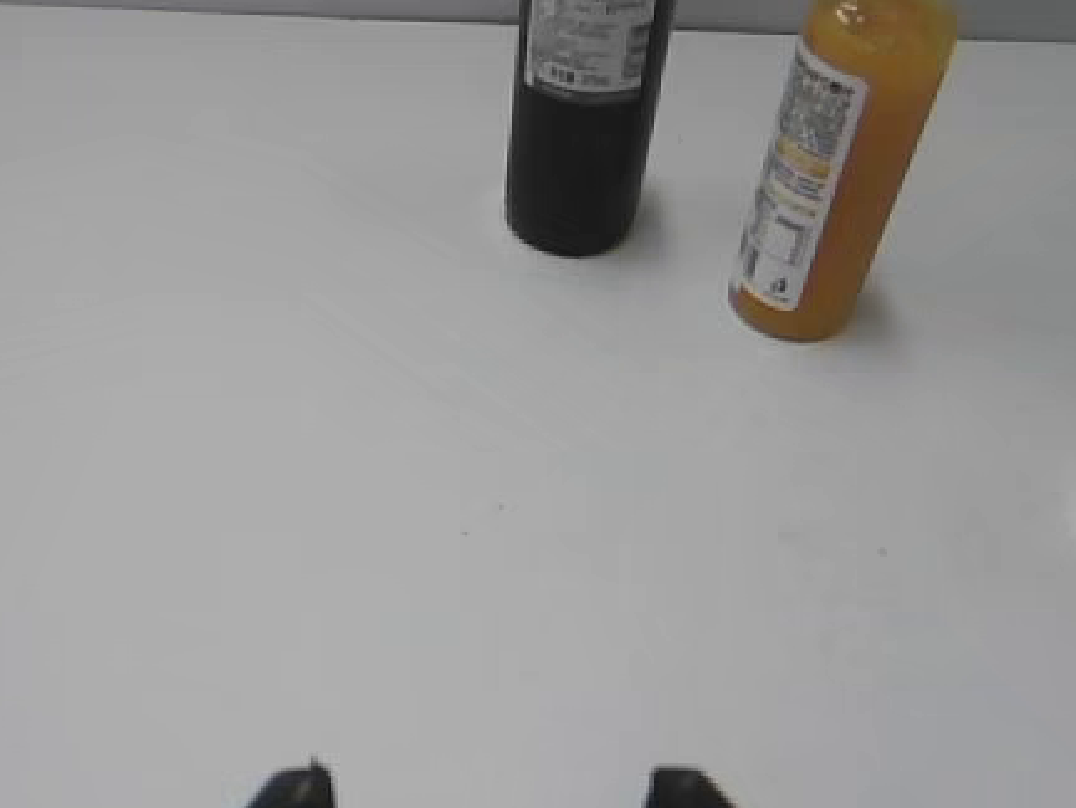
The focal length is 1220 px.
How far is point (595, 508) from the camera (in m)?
0.455
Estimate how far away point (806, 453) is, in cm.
47.9
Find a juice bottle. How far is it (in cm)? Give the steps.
Position in the image: (875, 38)
Edges: (777, 129), (903, 175)
Apparent size = √((903 − 777)² + (175 − 129)²) = 134 px
Actual size ≈ 5.0 cm
Distance = focal length × actual size / apparent size = 1220 × 5.0 / 134 = 45.5 cm
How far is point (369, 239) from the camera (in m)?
0.547
